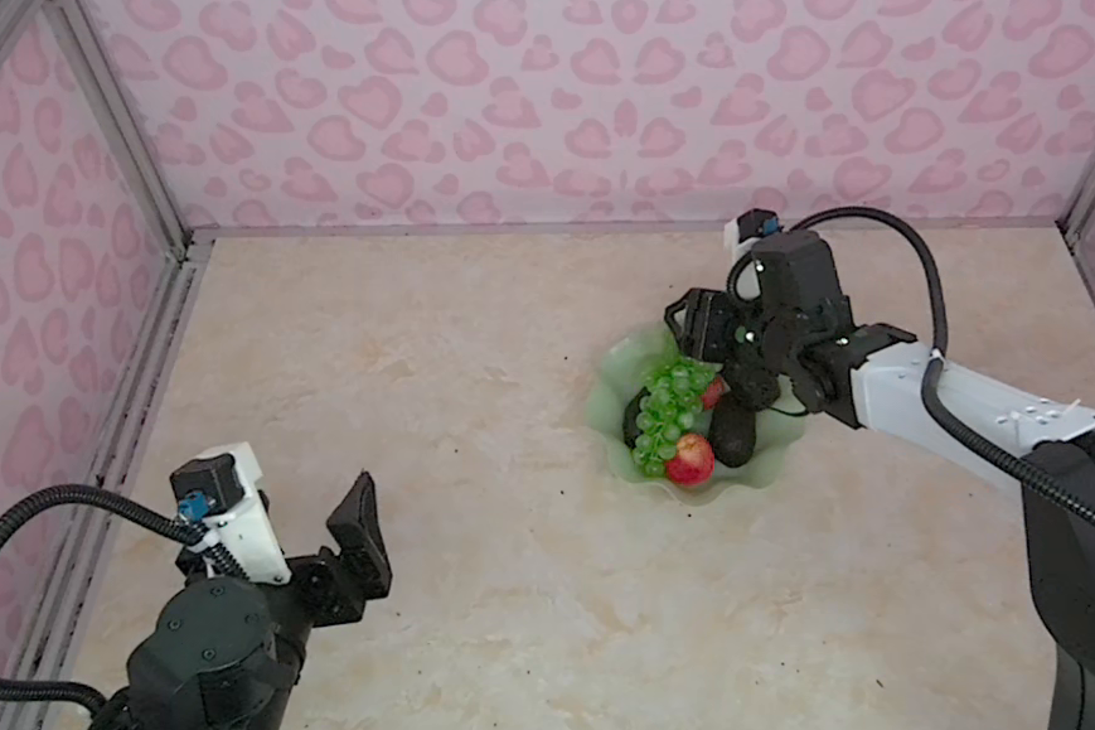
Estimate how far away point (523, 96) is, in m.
1.12
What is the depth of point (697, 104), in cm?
112.2
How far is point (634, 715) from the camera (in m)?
0.85
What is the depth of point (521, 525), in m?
0.98
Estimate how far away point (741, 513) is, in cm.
96.3
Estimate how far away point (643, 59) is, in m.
1.08
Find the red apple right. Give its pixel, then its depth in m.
(693, 462), 0.961 m
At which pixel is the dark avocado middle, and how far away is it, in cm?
(732, 433), 96.8 cm
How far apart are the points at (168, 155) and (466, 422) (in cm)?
51.9
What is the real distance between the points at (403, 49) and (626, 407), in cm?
47.4
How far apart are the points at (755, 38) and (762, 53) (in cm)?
2.2
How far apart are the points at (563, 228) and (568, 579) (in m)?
0.49
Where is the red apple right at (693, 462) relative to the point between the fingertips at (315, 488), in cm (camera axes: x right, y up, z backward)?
31.2, -2.3, -26.5
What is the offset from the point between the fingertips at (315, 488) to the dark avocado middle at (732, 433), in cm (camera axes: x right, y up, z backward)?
35.3, 0.6, -27.2
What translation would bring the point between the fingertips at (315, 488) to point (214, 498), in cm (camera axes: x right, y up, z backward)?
-2.1, 2.0, 13.9
